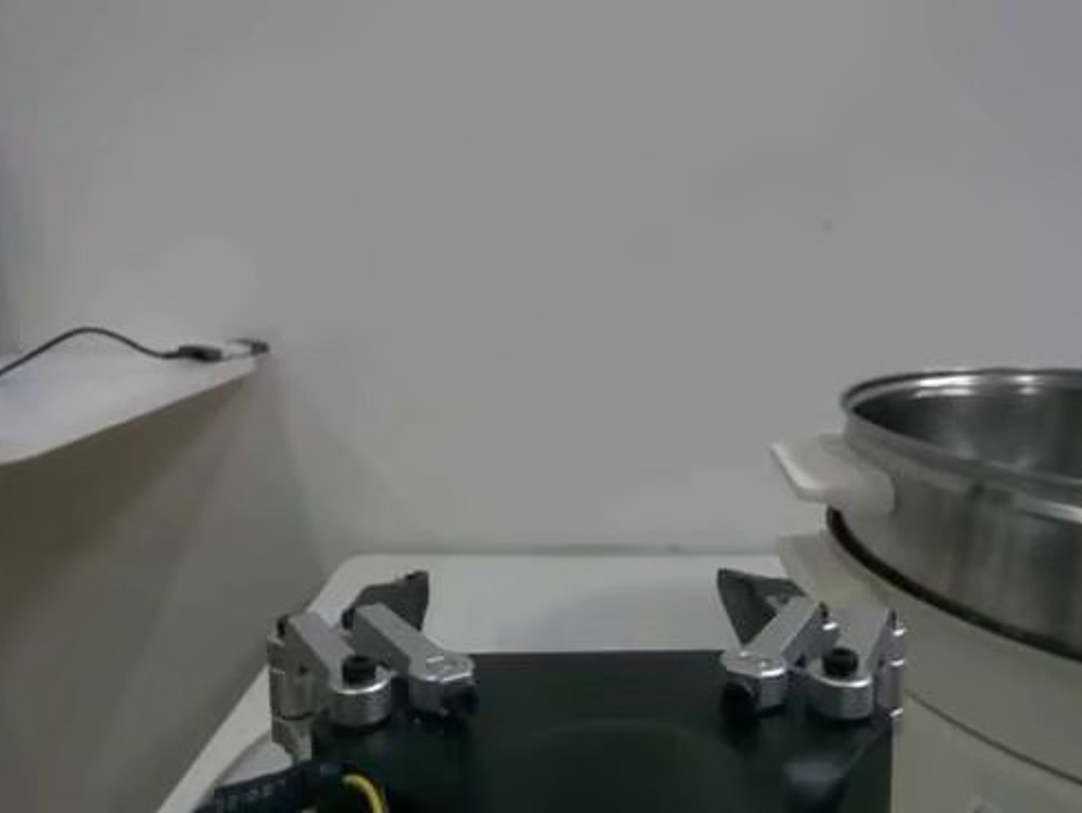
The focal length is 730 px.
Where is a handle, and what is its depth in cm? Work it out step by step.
Pixel: (833, 478)
Opposite edges: (785, 474), (884, 474)
Apparent size = 884 - 785 = 99 px
Physical size ≈ 4.7 cm
Distance from the camera = focal length * physical size / apparent size = 730 * 4.7 / 99 = 34.7 cm
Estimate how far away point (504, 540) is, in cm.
78.4
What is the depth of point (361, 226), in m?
0.724
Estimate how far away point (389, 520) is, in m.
0.794
